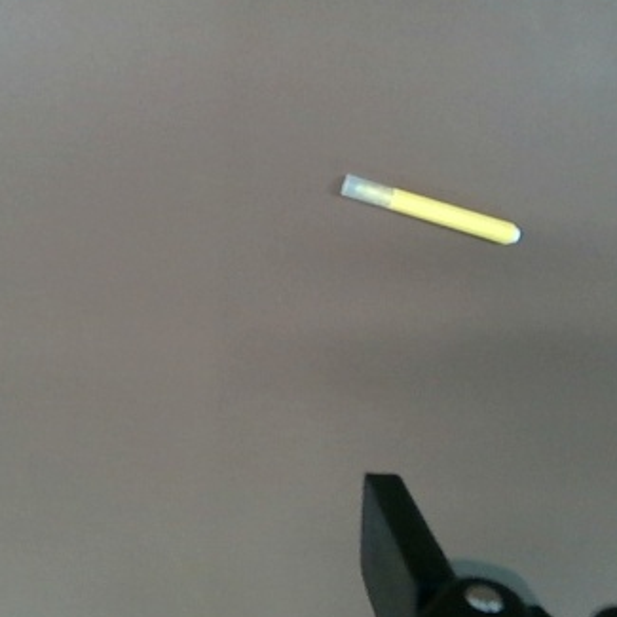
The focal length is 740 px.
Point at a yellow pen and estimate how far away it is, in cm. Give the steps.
Position in the image: (418, 207)
Edge pixels: (344, 184), (519, 237)
Span in the image = sqrt((519 - 344)^2 + (237 - 184)^2) = 183 px
Physical span: about 13.2 cm
Depth = focal length * physical span / span in the image = 740 * 13.2 / 183 = 53.4 cm
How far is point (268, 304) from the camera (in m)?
0.551
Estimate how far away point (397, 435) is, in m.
0.568
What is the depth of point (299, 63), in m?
0.516
